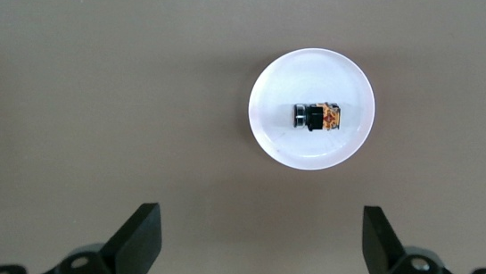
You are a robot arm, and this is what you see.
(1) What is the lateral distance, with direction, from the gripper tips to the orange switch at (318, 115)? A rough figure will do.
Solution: 59mm right
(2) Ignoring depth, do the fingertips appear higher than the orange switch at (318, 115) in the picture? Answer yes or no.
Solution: No
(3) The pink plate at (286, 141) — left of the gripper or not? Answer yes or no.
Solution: No
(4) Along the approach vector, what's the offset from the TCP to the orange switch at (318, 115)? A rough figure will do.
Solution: 331mm
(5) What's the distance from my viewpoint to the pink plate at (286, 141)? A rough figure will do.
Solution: 531mm
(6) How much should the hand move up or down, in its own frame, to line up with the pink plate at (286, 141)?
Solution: 63mm down
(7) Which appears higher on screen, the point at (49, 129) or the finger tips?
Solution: The point at (49, 129)
